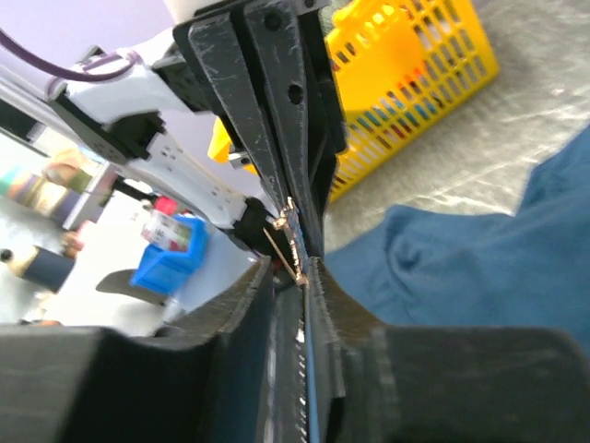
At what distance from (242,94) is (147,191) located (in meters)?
1.553

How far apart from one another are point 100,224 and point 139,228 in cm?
197.4

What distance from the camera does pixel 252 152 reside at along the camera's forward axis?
0.181 m

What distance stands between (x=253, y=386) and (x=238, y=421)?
0.014 m

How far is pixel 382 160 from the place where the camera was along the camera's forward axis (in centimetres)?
63.6

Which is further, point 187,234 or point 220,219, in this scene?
point 187,234

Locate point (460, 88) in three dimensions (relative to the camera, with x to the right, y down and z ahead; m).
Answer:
(0.241, -0.199, 0.547)

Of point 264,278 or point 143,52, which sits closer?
point 264,278

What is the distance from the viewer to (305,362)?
0.532 meters

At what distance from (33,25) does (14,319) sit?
236.9 centimetres

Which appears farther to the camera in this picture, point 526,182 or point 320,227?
point 526,182

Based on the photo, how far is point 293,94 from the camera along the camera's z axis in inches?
6.93

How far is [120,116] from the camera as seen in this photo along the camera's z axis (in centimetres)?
44.6

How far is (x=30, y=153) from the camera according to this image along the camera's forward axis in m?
2.746

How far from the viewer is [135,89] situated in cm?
36.9

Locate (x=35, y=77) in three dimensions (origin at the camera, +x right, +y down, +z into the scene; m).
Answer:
(-0.561, -0.300, 0.755)

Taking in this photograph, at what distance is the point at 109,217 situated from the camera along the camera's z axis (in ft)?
9.035
